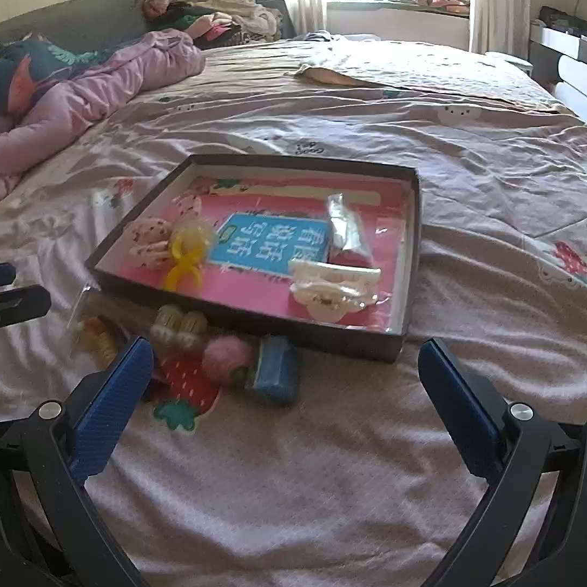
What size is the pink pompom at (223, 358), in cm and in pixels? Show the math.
Physical size ≈ 3.5 cm
Edge pixels: (204, 349), (250, 371)
Size in pixels = √((250 - 204)² + (371 - 349)²) = 51 px
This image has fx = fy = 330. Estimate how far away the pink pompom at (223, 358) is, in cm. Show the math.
Depth = focal length × physical size / size in pixels = 330 × 3.5 / 51 = 22.6 cm
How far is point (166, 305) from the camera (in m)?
0.257
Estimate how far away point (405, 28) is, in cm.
215.7
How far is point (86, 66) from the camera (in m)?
0.816
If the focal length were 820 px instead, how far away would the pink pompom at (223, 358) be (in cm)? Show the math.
Depth = focal length × physical size / size in pixels = 820 × 3.5 / 51 = 56.3 cm
